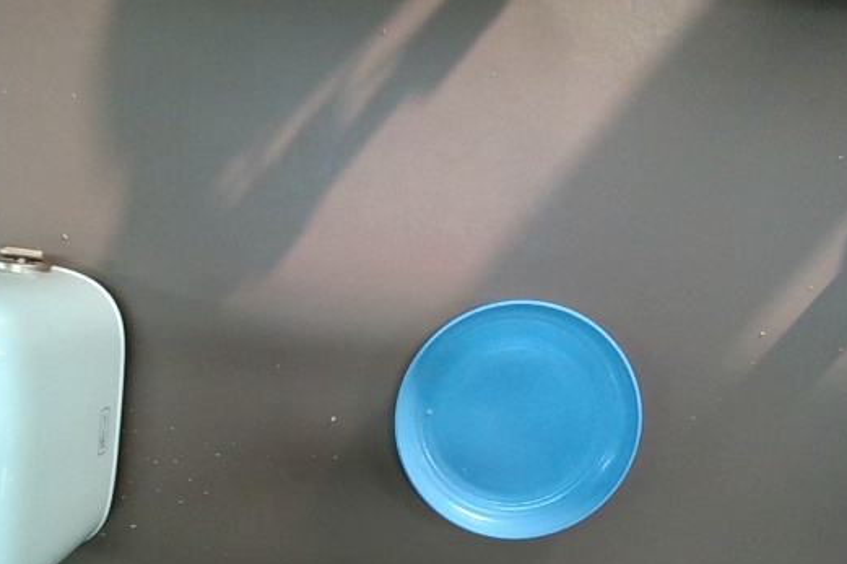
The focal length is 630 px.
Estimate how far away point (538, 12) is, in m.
0.474
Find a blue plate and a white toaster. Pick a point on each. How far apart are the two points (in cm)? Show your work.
Blue plate: at (521, 400), depth ≈ 52.3 cm
White toaster: at (15, 338), depth ≈ 36.6 cm
Offset in the image plane ≈ 32.8 cm
Depth offset = 52.3 − 36.6 = 15.7 cm
Total distance = √(offset in the image plane² + depth offset²) = √(32.8² + 15.7²) = 36.4 cm
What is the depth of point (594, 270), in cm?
51.0
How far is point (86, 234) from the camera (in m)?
0.499
